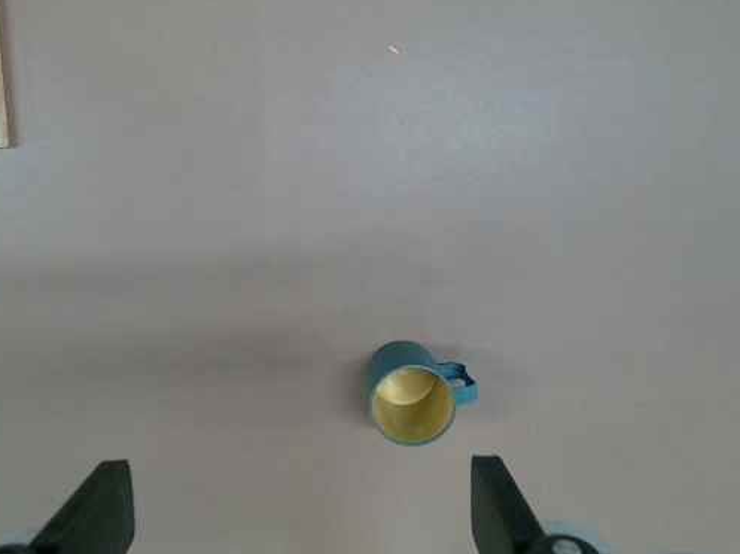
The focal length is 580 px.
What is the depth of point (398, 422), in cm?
59.5
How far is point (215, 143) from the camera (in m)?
0.61
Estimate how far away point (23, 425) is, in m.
0.66
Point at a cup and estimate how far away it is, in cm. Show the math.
Location: (417, 390)
Edges: (376, 352), (449, 425)
Size in pixels = √((449 - 376)² + (425 - 352)²) = 103 px
Actual size ≈ 11.1 cm
Depth = focal length × actual size / size in pixels = 580 × 11.1 / 103 = 62.5 cm
